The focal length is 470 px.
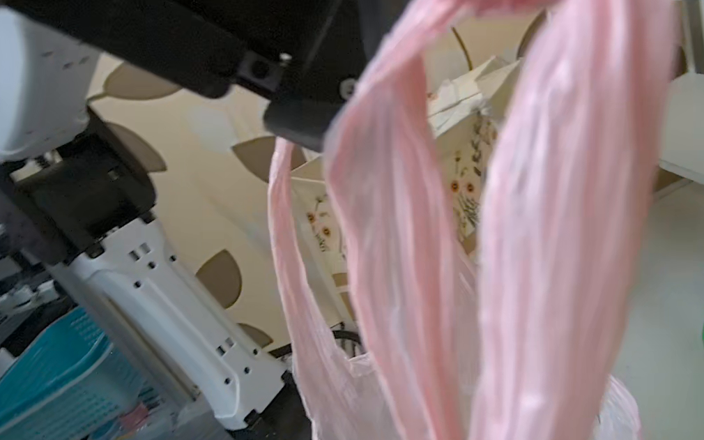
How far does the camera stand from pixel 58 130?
40.3 centimetres

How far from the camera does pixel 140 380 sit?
0.899 metres

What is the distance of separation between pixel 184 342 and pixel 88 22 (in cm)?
33.6

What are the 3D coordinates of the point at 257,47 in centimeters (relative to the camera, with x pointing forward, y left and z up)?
(16.0, 2.7, 5.0)

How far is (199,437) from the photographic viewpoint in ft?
2.528

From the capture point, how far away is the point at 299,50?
0.158 meters

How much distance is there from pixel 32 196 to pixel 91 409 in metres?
0.614

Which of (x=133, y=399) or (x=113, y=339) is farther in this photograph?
(x=133, y=399)

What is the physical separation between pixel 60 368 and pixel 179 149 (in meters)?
0.618

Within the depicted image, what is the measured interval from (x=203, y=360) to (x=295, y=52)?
1.120 feet

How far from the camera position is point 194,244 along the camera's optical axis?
795mm

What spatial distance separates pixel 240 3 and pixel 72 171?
332mm

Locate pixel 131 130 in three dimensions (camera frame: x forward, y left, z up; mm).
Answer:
(739, 286, 113)

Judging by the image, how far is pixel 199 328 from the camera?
441 millimetres

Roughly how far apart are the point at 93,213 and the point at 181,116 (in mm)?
326

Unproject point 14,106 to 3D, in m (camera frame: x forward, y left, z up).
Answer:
(0.350, 0.198, 0.064)

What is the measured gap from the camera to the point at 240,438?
1.594 ft

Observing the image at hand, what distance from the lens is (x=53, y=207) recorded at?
1.368 feet

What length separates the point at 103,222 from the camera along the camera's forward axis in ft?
1.434
